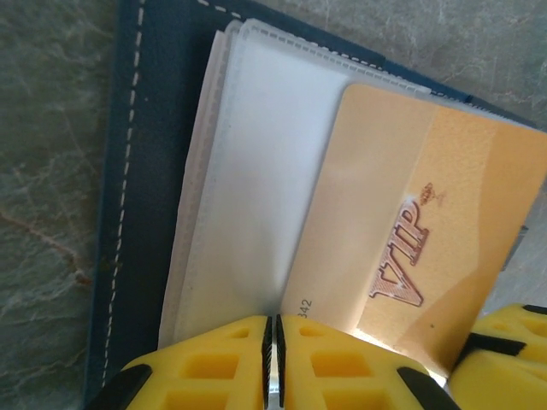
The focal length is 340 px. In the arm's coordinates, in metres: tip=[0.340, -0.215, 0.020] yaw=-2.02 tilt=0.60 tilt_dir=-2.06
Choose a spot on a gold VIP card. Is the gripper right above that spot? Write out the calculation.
Gold VIP card: pixel (410, 231)
Where the gripper would land: (260, 314)
Error right in the image ≈ 0.033 m
Error up in the image ≈ 0.027 m
Image right, in the arm's axes = (cos(yaw), sin(yaw)) = (cos(-2.02), sin(-2.02)) = (-0.434, -0.901)
Image up, in the arm's axes = (-sin(yaw), cos(yaw)) = (0.901, -0.434)
Move = error right × image right + error up × image up = 0.033 × (-0.434, -0.901) + 0.027 × (0.901, -0.434) = (0.010, -0.041) m
Goal = tip + move = (0.340, -0.215) + (0.010, -0.041) = (0.350, -0.256) m
Distance to move = √(0.010² + (-0.041)²) = 0.042 m
Lined up (within 0.02 m)? 0.042 ≥ 0.02, so no
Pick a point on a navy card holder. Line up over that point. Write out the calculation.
Navy card holder: pixel (149, 171)
Where the gripper would land: (260, 314)
Error right in the image ≈ -0.023 m
Error up in the image ≈ 0.050 m
Image right, in the arm's axes = (cos(yaw), sin(yaw)) = (cos(-2.02), sin(-2.02)) = (-0.434, -0.901)
Image up, in the arm's axes = (-sin(yaw), cos(yaw)) = (0.901, -0.434)
Move = error right × image right + error up × image up = -0.023 × (-0.434, -0.901) + 0.050 × (0.901, -0.434) = (0.055, -0.001) m
Goal = tip + move = (0.340, -0.215) + (0.055, -0.001) = (0.395, -0.216) m
Distance to move = √(0.055² + (-0.001)²) = 0.055 m
Lined up before the move (within 0.02 m)? 0.055 ≥ 0.02, so no
